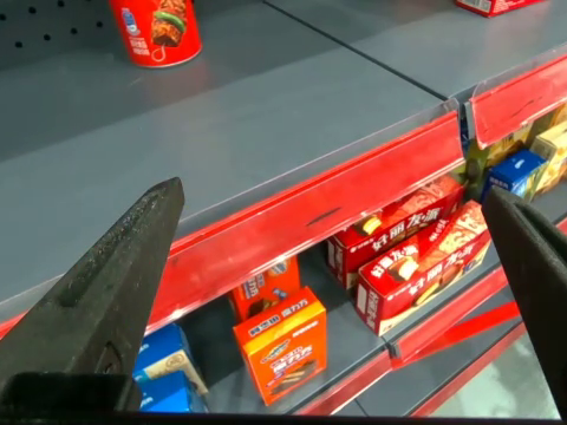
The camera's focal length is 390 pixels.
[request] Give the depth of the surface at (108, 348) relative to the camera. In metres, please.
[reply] 0.08
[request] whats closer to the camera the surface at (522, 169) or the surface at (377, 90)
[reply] surface at (377, 90)
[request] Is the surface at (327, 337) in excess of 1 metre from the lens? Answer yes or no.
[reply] no
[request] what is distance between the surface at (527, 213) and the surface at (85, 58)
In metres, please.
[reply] 0.39
